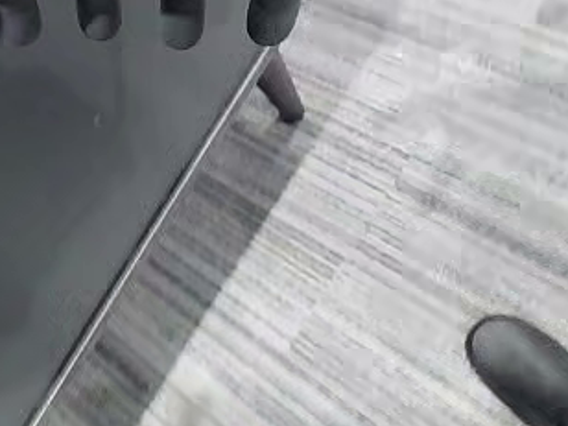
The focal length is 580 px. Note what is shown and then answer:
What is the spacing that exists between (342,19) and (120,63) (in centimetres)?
42.7

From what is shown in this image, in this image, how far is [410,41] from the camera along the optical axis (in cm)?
63.0

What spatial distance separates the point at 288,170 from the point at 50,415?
0.38 m

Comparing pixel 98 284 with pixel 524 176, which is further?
pixel 524 176

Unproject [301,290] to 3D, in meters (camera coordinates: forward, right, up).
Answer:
(0.604, 0.015, -0.076)

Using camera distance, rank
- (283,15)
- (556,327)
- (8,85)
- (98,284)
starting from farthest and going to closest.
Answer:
(556,327)
(98,284)
(8,85)
(283,15)

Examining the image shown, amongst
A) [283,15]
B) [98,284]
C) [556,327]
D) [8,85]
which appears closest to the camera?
[283,15]

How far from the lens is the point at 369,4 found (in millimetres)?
644

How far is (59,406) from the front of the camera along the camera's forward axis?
0.62m

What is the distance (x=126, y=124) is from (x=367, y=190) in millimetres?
352

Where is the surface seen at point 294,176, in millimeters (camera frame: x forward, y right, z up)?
(625, 10, 39)

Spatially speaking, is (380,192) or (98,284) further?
(380,192)

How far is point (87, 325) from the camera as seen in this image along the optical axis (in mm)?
385

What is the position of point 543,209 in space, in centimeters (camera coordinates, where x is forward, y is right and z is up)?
(59.0, 22.1, 0.6)

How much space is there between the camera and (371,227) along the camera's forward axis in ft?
1.98

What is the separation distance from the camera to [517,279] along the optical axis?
583mm

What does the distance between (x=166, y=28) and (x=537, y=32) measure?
1.724ft

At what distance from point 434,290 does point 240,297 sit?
0.18 meters

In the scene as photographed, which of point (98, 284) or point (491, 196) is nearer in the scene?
point (98, 284)

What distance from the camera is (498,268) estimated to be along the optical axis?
0.59 meters

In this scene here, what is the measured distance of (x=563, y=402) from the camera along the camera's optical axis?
1.797 feet

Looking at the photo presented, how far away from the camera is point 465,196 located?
0.60 m

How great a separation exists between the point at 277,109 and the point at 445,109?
0.517 feet
